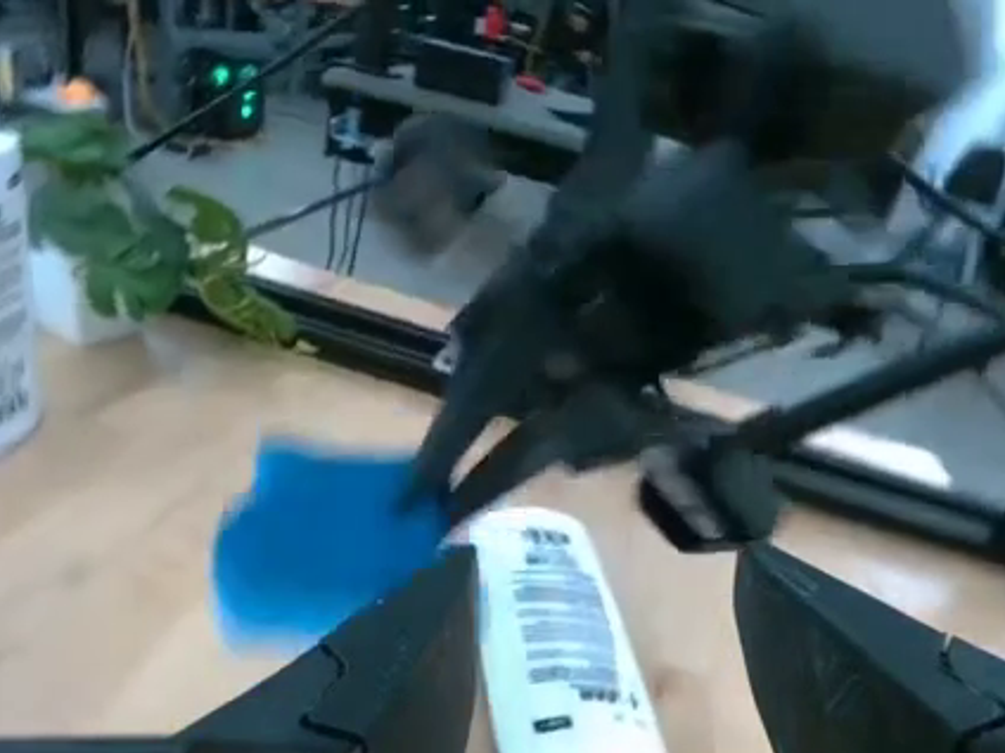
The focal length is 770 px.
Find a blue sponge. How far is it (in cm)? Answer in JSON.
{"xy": [318, 545], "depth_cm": 22.6}
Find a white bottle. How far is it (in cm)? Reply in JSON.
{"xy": [581, 749], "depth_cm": 28.0}
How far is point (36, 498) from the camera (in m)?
0.364
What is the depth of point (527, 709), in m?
0.294
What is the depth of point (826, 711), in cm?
8.0
